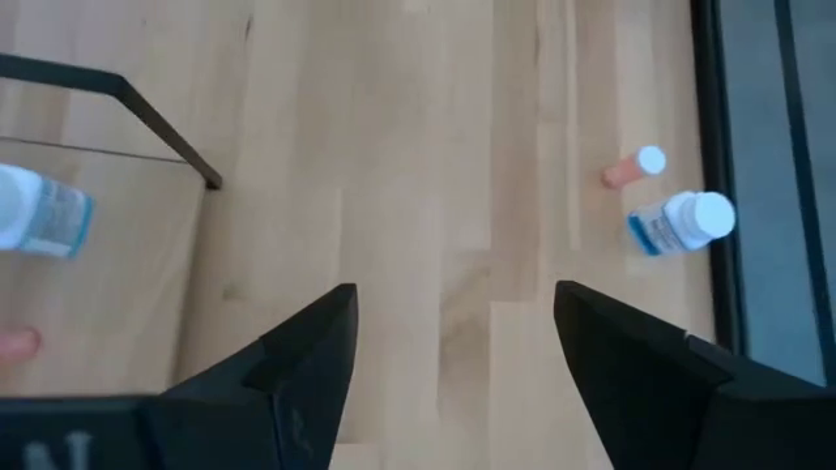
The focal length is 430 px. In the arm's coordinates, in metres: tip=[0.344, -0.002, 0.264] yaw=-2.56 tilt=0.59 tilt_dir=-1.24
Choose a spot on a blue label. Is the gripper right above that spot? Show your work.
Blue label: pixel (679, 222)
Where the gripper would land: (377, 318)
Error right in the image ≈ 0.257 m
Error up in the image ≈ 0.081 m
Image right, in the arm's axes = (cos(yaw), sin(yaw)) = (cos(-2.56), sin(-2.56)) = (-0.836, -0.549)
Image up, in the arm's axes = (-sin(yaw), cos(yaw)) = (0.549, -0.836)
Move = error right × image right + error up × image up = 0.257 × (-0.836, -0.549) + 0.081 × (0.549, -0.836) = (-0.170, -0.209) m
Goal = tip + move = (0.344, -0.002) + (-0.170, -0.209) = (0.174, -0.211) m
Length of the move = √((-0.170)² + (-0.209)²) = 0.269 m
Lined up (within 0.02 m)? 0.269 ≥ 0.02, so no
